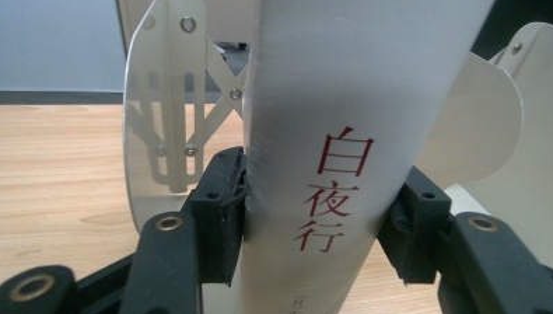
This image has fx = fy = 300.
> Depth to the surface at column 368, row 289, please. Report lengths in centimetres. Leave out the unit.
23.1
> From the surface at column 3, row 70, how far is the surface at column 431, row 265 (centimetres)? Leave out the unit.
165.9
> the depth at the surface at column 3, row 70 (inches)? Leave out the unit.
47.7
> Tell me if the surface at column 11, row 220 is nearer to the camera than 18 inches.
Yes.
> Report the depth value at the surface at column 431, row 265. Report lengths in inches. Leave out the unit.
3.0
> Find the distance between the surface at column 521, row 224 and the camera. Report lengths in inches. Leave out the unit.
11.1
